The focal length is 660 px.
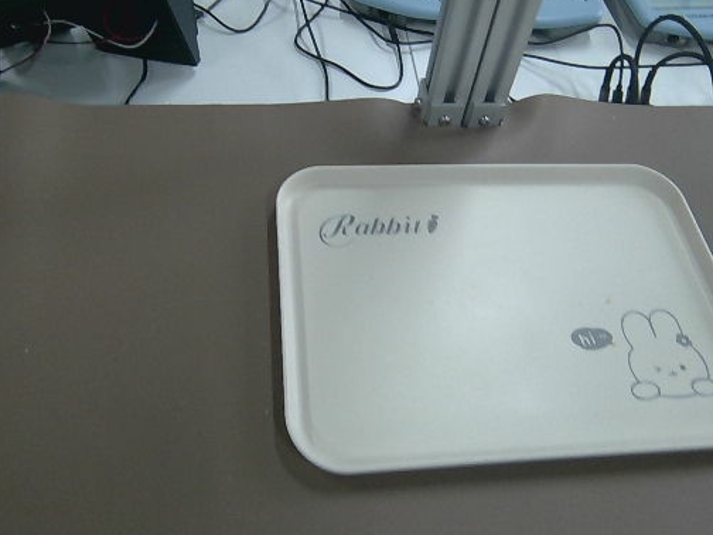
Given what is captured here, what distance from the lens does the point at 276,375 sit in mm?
398

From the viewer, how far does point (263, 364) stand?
0.401m

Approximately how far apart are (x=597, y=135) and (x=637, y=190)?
2.53 inches

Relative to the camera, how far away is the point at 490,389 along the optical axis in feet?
1.328

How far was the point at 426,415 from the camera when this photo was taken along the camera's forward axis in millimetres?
390

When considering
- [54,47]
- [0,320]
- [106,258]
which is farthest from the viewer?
[54,47]

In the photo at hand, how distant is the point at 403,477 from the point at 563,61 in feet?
1.811

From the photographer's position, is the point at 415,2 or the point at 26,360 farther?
the point at 415,2

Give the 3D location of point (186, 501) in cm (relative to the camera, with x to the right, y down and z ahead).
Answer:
(-9.1, 12.6, 35.0)

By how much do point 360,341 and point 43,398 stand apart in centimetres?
18.9

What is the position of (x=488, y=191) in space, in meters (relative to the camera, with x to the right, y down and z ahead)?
(0.100, -0.057, 0.500)

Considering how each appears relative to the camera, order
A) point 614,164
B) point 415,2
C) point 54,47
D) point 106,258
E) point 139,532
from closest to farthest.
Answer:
point 139,532
point 106,258
point 614,164
point 54,47
point 415,2

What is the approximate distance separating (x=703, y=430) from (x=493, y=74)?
28.8cm

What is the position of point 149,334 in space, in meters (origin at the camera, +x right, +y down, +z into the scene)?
(-0.128, 0.042, 0.406)

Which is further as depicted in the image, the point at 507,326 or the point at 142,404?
the point at 507,326

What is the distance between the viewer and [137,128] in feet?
1.661

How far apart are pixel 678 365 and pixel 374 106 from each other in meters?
0.300

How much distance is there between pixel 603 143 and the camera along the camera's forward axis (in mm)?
546

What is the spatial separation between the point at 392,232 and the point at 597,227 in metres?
0.155

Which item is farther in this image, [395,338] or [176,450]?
[395,338]

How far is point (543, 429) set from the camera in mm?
392

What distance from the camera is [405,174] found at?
499 millimetres

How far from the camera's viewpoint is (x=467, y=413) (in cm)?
39.4
